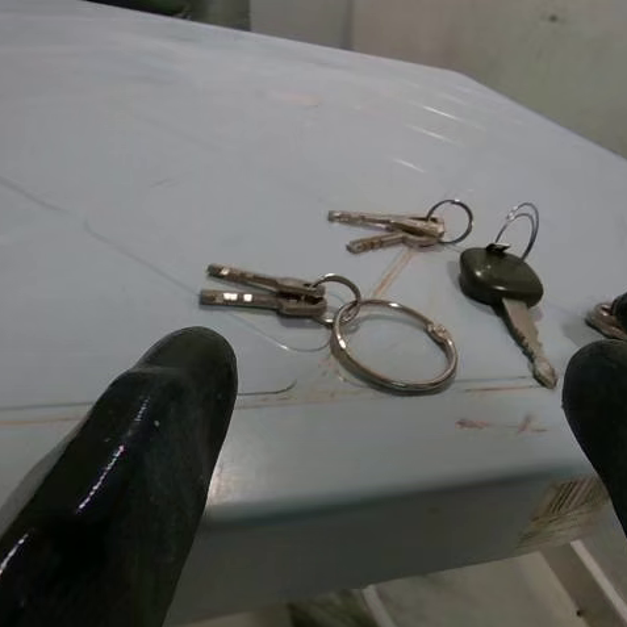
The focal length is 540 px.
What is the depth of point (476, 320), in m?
0.206
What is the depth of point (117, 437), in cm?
6.4
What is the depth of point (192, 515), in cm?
8.1
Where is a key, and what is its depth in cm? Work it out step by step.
Position in the image: (297, 308)
Edge pixels: (199, 298), (325, 308)
Size in the image = √((325 - 199)² + (308 - 298)²) = 126 px
Actual size ≈ 4.1 cm
Depth = focal length × actual size / size in the image = 540 × 4.1 / 126 = 17.6 cm
